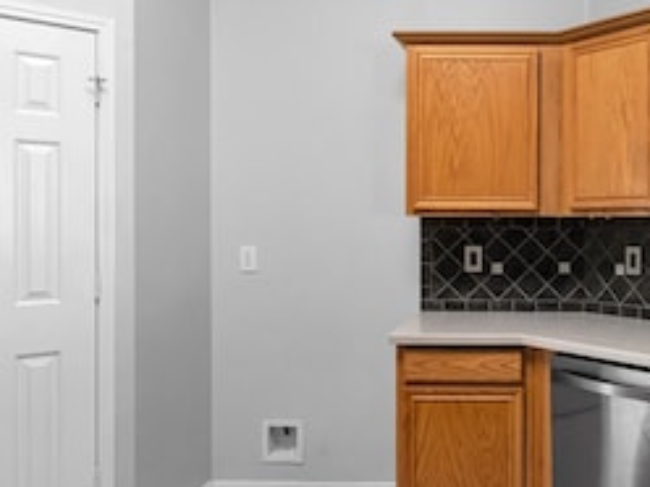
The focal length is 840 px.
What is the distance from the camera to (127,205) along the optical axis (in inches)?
137

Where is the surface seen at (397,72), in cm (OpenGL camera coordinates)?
(35, 81, -396)

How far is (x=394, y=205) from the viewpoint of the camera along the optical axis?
3.96 m

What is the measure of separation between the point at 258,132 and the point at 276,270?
2.17 feet

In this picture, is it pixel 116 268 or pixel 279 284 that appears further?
pixel 279 284

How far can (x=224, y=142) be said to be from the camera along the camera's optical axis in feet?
13.6

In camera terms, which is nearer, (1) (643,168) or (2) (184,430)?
(1) (643,168)

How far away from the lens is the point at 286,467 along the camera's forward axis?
407cm

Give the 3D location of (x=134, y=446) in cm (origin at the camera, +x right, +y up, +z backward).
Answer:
(-72, -80, -351)

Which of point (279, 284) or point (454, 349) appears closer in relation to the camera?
point (454, 349)

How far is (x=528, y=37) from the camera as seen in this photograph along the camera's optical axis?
3.42 m

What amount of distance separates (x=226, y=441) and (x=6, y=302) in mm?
1329

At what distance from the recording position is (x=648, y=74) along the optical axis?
2.97 metres

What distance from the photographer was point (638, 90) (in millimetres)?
3020

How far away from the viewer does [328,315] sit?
404 cm

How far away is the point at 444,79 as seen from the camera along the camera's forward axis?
353 cm

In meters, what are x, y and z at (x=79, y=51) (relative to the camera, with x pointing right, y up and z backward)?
(-0.87, 0.71, -3.37)

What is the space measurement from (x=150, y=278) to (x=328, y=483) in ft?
4.21

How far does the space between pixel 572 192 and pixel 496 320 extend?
650 millimetres

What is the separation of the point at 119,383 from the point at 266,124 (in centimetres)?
138

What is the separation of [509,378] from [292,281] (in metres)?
1.30
